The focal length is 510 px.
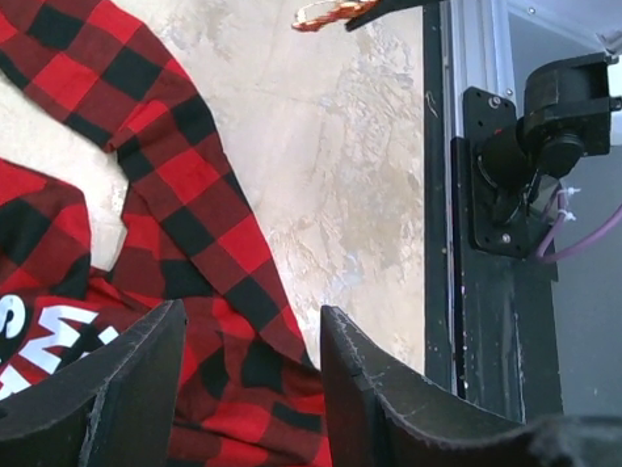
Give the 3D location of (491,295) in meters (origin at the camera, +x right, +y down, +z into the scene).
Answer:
(0.178, 0.062, 0.517)

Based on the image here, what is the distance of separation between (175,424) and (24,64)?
301 millimetres

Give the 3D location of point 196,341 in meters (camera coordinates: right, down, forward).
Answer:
(-0.075, 0.071, 0.331)

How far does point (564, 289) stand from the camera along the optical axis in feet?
1.837

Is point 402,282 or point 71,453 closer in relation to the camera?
point 71,453

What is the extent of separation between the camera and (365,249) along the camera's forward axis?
0.479 metres

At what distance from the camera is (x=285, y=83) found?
1.655ft

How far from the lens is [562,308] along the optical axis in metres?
0.548

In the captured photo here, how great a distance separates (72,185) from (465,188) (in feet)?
1.257

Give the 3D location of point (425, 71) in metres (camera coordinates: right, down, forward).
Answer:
(0.136, -0.194, 0.618)

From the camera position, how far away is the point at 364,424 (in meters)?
0.077

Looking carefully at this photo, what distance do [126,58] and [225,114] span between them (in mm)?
97

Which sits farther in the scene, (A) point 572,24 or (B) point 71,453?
(A) point 572,24

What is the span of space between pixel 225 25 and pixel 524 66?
0.395 metres

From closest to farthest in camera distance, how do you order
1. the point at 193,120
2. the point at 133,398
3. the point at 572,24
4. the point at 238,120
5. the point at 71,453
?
the point at 71,453
the point at 133,398
the point at 193,120
the point at 238,120
the point at 572,24

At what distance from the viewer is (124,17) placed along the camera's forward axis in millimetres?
435

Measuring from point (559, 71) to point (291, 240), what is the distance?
279 mm

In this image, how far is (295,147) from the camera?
19.06 inches

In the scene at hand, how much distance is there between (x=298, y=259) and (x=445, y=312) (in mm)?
159

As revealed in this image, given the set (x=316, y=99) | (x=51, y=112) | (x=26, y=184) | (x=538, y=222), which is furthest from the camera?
(x=538, y=222)

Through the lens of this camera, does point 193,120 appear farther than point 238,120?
No

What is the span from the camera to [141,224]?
390 mm

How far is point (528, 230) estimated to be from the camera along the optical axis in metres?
0.560
